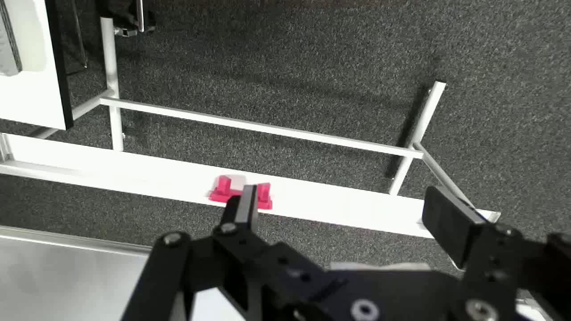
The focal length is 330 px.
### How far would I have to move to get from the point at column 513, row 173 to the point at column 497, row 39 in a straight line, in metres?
0.68 m.

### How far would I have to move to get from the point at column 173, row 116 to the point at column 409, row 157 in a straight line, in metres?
1.01 m.

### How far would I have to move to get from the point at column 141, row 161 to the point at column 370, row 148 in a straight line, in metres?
0.94 m.

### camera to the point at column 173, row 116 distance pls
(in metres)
1.31 m.

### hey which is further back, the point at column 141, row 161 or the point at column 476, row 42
The point at column 476, row 42.

